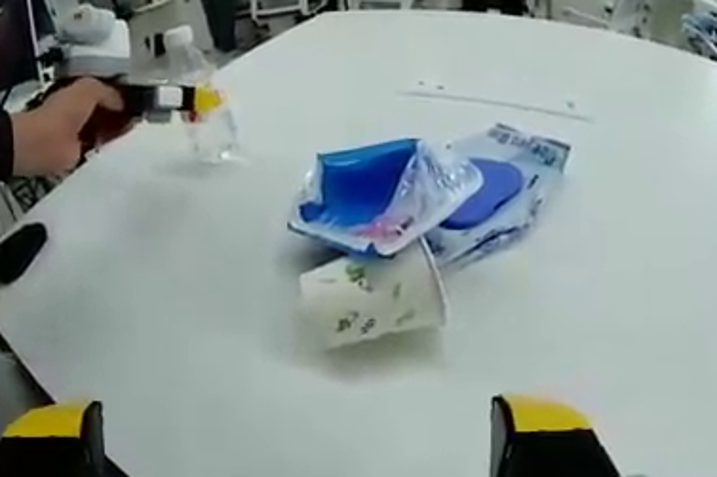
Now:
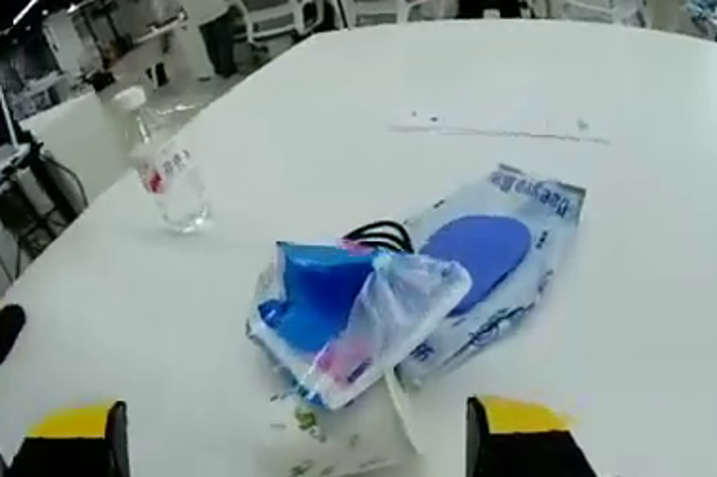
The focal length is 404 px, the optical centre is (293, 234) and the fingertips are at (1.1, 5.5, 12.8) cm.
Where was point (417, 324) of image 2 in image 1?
[446, 198]
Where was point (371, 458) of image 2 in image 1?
[410, 312]
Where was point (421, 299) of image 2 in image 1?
[448, 181]
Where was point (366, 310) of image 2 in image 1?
[408, 183]
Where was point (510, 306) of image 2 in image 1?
[507, 226]
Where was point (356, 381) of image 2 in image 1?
[402, 233]
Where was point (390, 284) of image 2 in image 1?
[427, 163]
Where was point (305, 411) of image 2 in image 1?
[355, 267]
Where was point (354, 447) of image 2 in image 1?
[396, 298]
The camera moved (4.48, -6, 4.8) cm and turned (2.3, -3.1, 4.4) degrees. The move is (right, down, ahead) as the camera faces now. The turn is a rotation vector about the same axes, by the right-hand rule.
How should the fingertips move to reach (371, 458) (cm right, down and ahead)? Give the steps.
In image 1: (410, 312)
Lens distortion: too large to triangulate
Depth: about 17.3 cm
Right of the camera: about 3.8 cm
Down from the camera: about 11.0 cm
Offset = (right, down, depth) - fingertips = (3.8, 11.0, 17.3) - (1.1, 5.5, 12.8) = (2.7, 5.5, 4.5) cm
Would closing now pinch that exact spot? no
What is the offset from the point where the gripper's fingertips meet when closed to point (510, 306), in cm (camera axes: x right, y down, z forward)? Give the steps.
In image 1: (507, 226)
Lens distortion: too large to triangulate
Depth: about 24.4 cm
Right of the camera: about 14.8 cm
Down from the camera: about 5.0 cm
Offset = (right, down, depth) - fingertips = (14.8, 5.0, 24.4) - (1.1, 5.5, 12.8) = (13.7, -0.5, 11.6) cm
Would closing now pinch that exact spot? no
